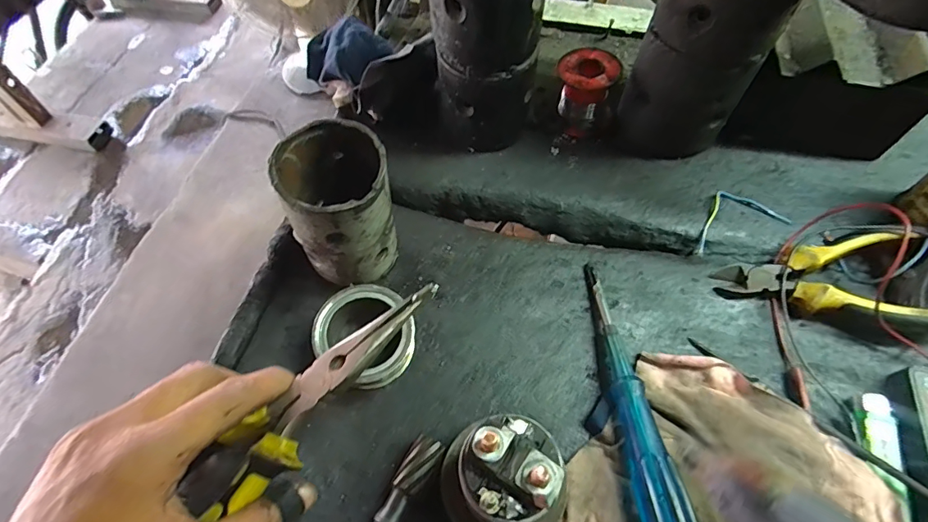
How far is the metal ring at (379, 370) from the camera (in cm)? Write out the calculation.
Edges: (363, 284), (363, 389)
Real size ≈ 7.2 cm
Size in pixels = 389 - 284 = 105 px
Focal length ≈ 470 px
Depth = focal length * real size / size in pixels = 470 * 7.2 / 105 = 32.2 cm
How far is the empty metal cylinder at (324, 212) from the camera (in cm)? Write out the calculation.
Edges: (340, 118), (341, 286)
Real size ≈ 11.5 cm
Size in pixels = sqrt((341 - 340)^2 + (286 - 118)^2) = 168 px
Depth = focal length * real size / size in pixels = 470 * 11.5 / 168 = 32.2 cm
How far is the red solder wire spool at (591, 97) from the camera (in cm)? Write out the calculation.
Edges: (588, 47), (588, 135)
Real size ≈ 7.7 cm
Size in pixels = 135 - 47 = 88 px
Depth = focal length * real size / size in pixels = 470 * 7.7 / 88 = 41.1 cm
